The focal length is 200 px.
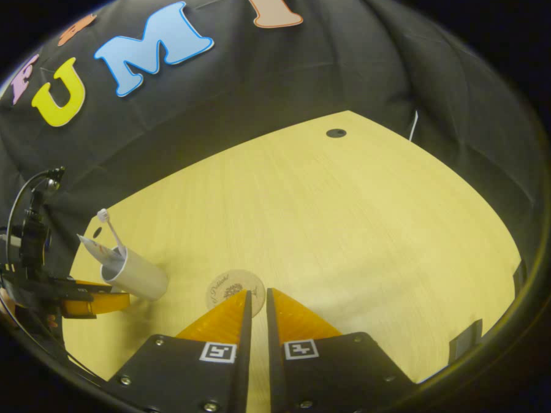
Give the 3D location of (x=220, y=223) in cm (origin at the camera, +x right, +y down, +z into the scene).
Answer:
(-10.7, 3.8, 37.5)

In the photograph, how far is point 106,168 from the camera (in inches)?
21.28

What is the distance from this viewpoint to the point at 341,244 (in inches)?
10.73

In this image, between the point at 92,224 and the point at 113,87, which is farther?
the point at 92,224

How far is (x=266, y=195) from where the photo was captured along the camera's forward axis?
15.52 inches

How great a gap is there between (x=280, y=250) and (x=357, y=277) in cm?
12.4

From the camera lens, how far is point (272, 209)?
14.31 inches

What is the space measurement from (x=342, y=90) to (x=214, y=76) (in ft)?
1.321

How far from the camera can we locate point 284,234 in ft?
1.031

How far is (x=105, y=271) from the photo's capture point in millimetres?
213

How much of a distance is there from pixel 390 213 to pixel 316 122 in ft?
1.410

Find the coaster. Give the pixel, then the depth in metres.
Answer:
[230,287], 0.265 metres

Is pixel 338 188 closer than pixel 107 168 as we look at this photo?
Yes

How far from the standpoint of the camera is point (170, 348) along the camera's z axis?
2.21 inches

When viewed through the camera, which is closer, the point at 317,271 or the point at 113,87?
the point at 317,271

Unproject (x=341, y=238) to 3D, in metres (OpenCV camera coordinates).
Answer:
(0.100, 0.054, 0.281)

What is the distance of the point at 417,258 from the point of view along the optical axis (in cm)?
21.5

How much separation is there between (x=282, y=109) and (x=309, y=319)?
0.615 metres
